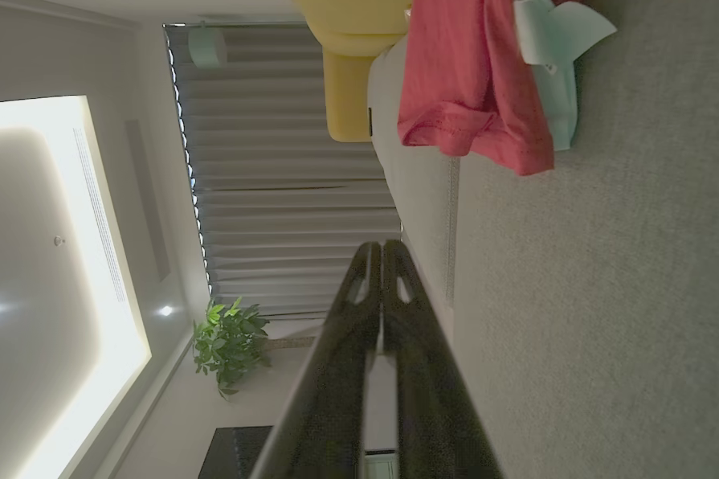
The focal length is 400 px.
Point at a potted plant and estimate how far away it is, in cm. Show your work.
Position in the image: (229, 341)
Opposite edges: (193, 347), (263, 347)
Apparent span = 263 − 193 = 70 px
Actual span ≈ 64.0 cm
Depth = focal length × actual span ÷ apparent span = 400 × 64.0 ÷ 70 = 365.7 cm
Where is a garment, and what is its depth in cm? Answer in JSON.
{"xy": [474, 61], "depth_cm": 18.9}
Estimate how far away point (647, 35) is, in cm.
14.5
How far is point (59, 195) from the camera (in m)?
2.465
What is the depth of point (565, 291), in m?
0.204
